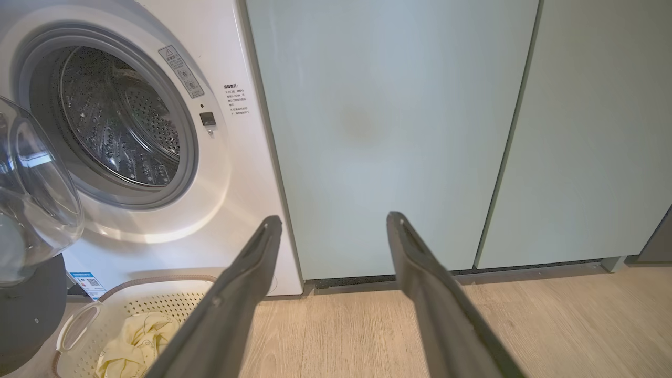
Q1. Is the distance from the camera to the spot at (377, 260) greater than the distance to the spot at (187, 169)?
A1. Yep

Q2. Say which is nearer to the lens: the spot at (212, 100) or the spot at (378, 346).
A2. The spot at (212, 100)

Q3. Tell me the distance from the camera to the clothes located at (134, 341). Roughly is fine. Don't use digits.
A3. Five hundred twenty-one millimetres

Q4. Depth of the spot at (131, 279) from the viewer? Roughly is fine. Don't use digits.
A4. Six hundred nineteen millimetres

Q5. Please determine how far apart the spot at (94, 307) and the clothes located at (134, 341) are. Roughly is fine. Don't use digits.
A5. One hundred ten millimetres

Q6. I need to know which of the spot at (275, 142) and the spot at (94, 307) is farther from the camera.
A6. The spot at (94, 307)

